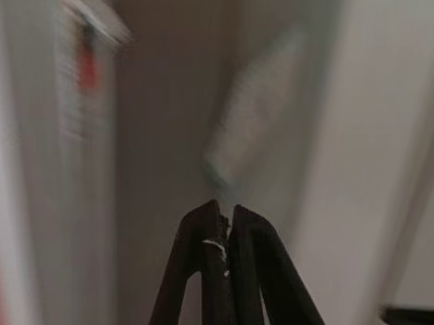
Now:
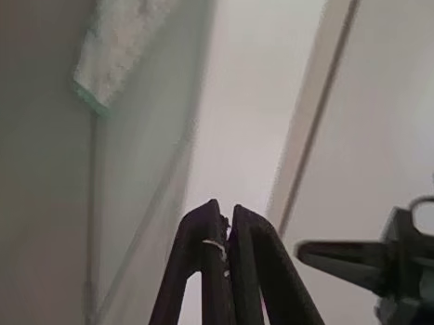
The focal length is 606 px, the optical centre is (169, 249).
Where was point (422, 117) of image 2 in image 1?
out of view
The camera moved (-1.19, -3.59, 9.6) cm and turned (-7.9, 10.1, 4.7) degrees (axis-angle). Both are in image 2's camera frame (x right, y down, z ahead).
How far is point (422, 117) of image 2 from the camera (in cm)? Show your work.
Match in image 1: out of view, so can't triangulate
Depth ≈ 77.5 cm
